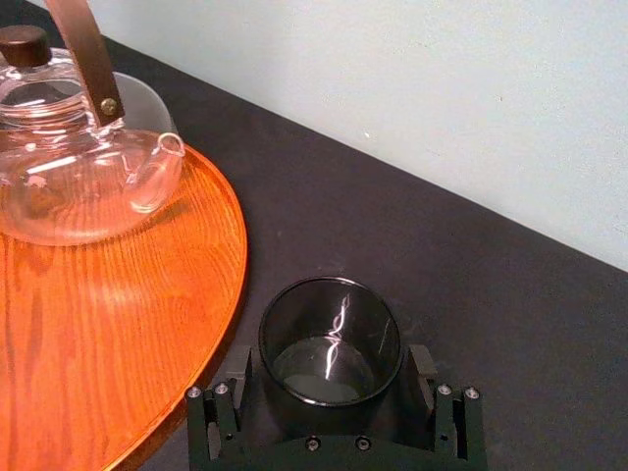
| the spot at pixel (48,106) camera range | 22.3 centimetres. |
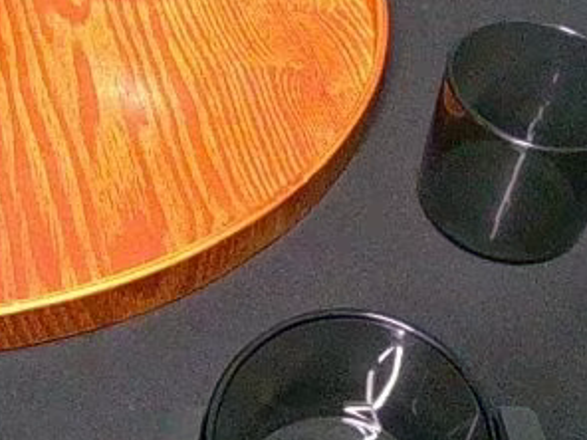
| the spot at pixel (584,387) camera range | 24.3 centimetres. |
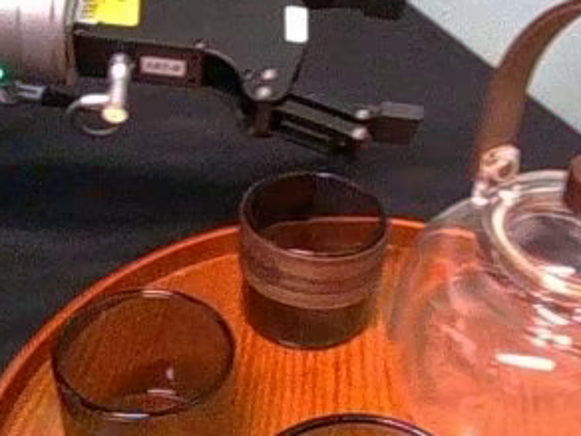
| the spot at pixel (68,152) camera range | 51.4 centimetres. |
